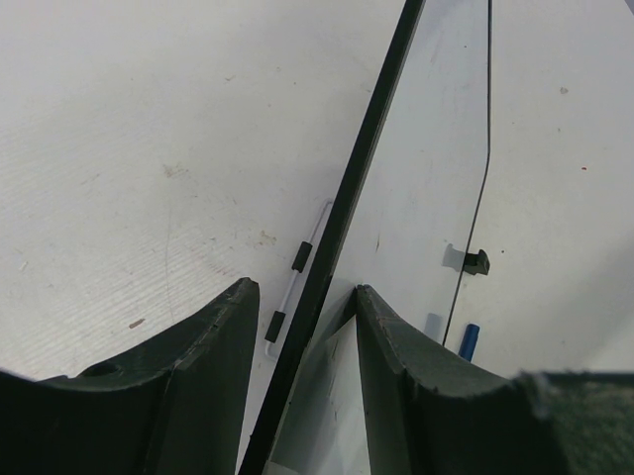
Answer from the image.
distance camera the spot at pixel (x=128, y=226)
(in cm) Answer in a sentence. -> I'd say 35.2 centimeters.
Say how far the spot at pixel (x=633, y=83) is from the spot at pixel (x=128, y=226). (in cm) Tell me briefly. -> roughly 62.6 centimeters
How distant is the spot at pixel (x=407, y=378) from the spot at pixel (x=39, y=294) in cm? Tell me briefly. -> Roughly 34.4 centimeters in a straight line.
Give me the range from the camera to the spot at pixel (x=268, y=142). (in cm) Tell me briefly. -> Around 39.8 centimeters.
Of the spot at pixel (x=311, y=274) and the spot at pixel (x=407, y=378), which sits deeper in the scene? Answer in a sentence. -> The spot at pixel (x=311, y=274) is deeper.
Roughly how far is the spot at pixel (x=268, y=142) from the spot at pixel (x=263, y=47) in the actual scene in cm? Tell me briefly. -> Around 9.7 centimeters, point to point.
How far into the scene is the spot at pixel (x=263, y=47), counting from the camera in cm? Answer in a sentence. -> Its depth is about 41.3 centimeters.
